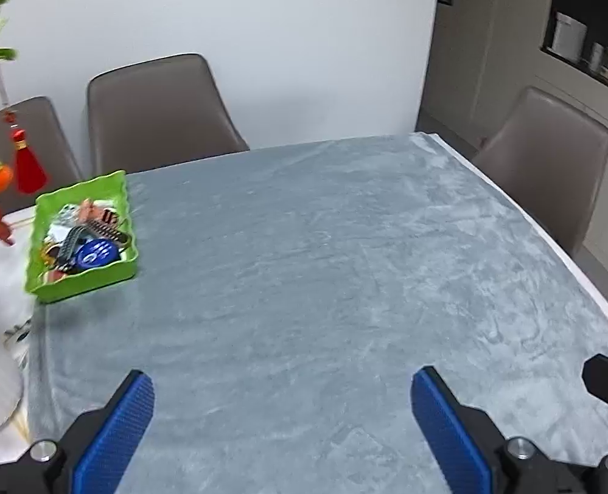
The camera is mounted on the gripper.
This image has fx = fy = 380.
Need depth of pixel <226, 336> from the camera.

Around 425 mm.

Which would the camera see as farther away: pixel <311, 69> or pixel <590, 313>?

Pixel <311, 69> is farther.

If I'm looking through this camera, how far away is pixel <604, 286>?

I'd estimate 1587 mm.

